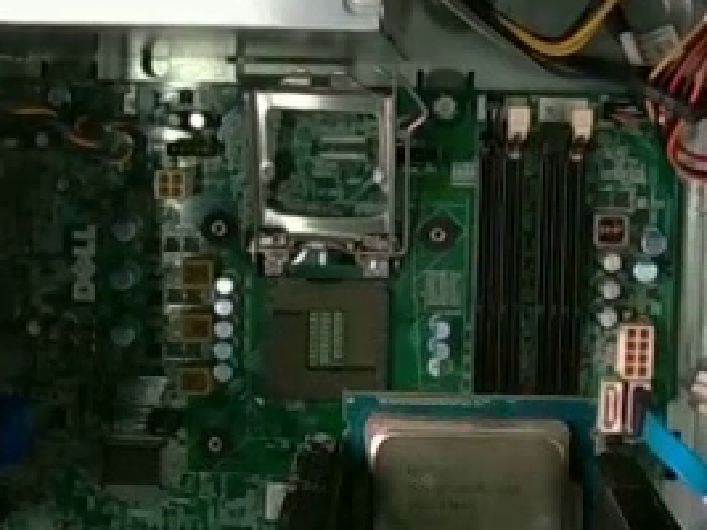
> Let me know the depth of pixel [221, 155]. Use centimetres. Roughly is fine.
36
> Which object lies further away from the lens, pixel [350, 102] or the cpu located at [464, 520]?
pixel [350, 102]
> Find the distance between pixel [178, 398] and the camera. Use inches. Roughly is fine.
15
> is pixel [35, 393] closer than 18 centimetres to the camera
no
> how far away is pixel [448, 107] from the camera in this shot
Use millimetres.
349
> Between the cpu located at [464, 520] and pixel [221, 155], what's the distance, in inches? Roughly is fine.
9
